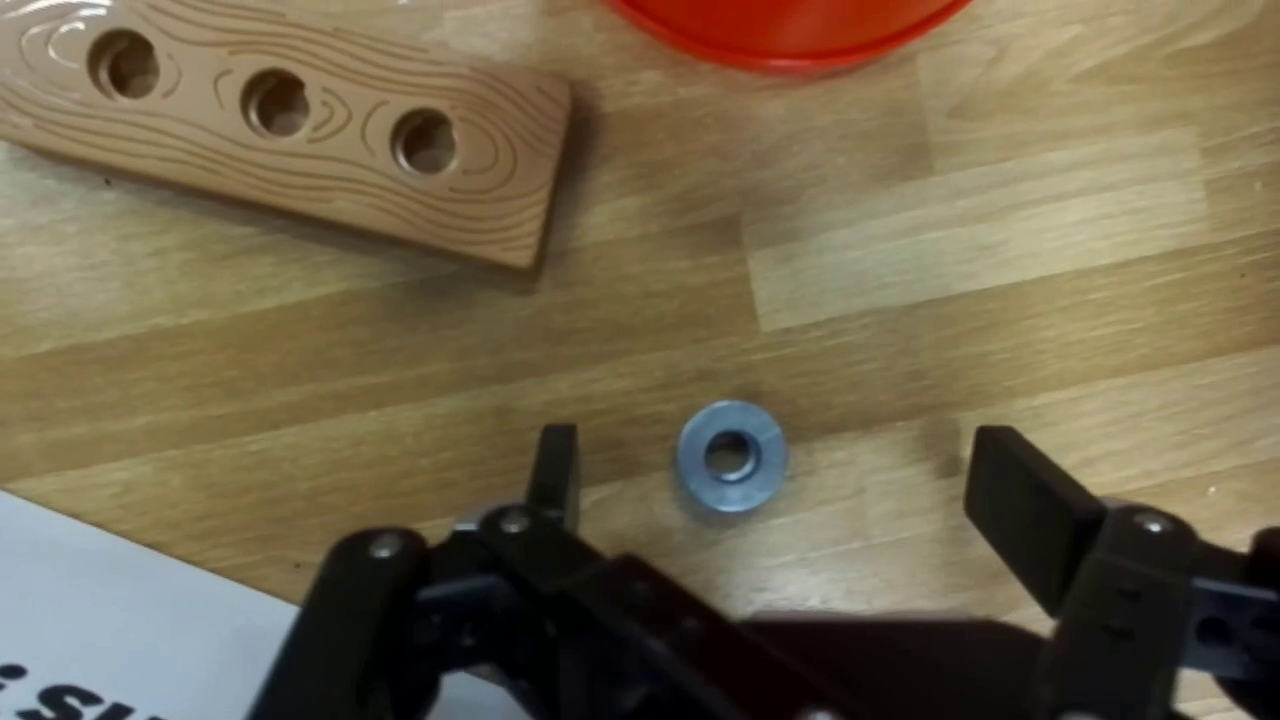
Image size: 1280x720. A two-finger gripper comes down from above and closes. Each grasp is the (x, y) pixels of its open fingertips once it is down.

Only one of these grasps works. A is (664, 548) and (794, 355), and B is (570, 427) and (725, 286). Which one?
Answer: A

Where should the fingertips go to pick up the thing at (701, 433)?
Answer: [[648, 516], [805, 382]]

